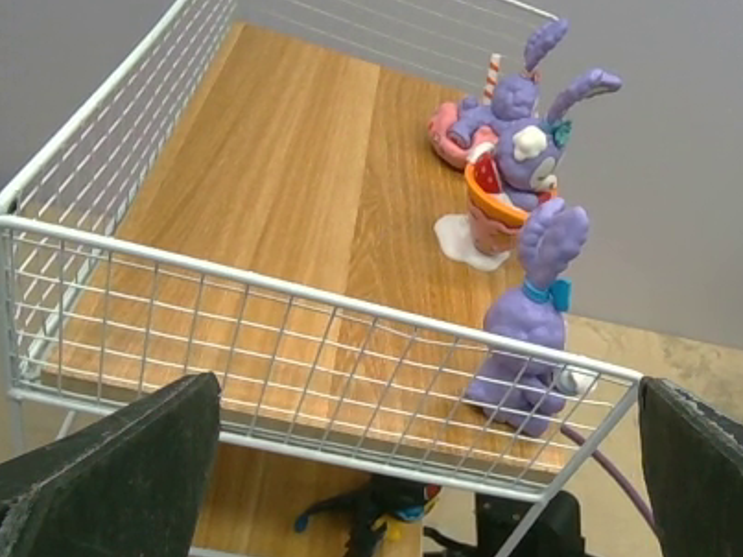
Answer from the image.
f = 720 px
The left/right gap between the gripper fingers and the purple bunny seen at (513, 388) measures 2.6 centimeters to the right.
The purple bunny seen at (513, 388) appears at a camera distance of 26.5 centimeters.
